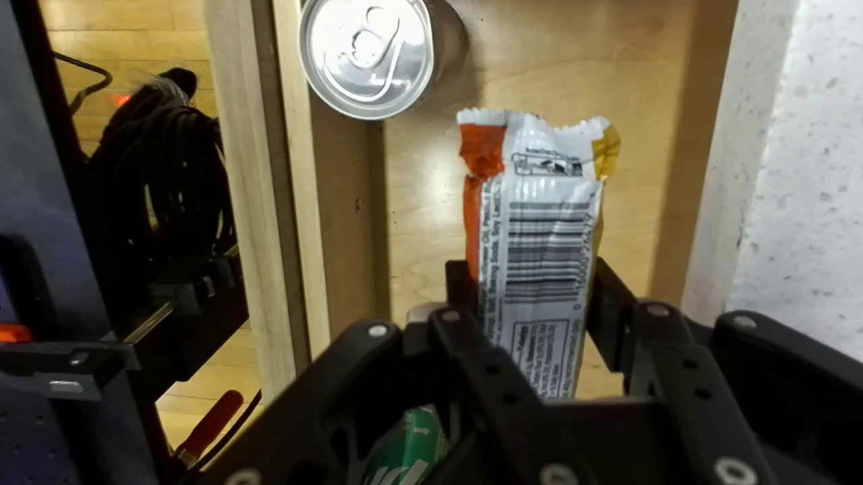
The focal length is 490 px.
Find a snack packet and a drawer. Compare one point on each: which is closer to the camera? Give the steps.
Snack packet: at (540, 236), depth ≈ 14.1 cm
Drawer: at (347, 222), depth ≈ 27.3 cm
Depths: 14.1 < 27.3
Answer: snack packet
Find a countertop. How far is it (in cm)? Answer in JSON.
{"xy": [801, 222], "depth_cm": 14.0}
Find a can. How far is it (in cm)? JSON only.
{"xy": [367, 57], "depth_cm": 18.8}
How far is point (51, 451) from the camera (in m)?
0.308
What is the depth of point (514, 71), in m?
0.281
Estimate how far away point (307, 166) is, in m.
0.221
